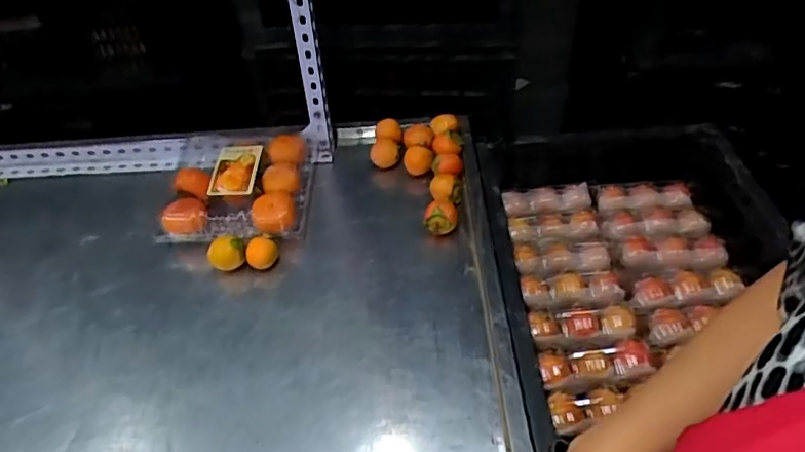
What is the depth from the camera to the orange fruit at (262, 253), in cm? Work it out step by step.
Edges: (262, 235), (262, 270)
Physical size parallel to the image plane ≈ 4.6 cm
Size in pixels = 270 - 235 = 35 px
Focal length ≈ 580 px
Depth = focal length * physical size / size in pixels = 580 * 4.6 / 35 = 76.2 cm
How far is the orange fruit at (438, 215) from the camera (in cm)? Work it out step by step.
Edges: (441, 199), (441, 236)
Physical size parallel to the image plane ≈ 4.8 cm
Size in pixels = 236 - 199 = 37 px
Depth = focal length * physical size / size in pixels = 580 * 4.8 / 37 = 75.2 cm
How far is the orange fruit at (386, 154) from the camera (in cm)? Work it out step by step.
Edges: (369, 155), (400, 154)
Physical size parallel to the image plane ≈ 4.6 cm
Size in pixels = sqrt((400 - 369)^2 + (155 - 154)^2) = 31 px
Depth = focal length * physical size / size in pixels = 580 * 4.6 / 31 = 86.1 cm
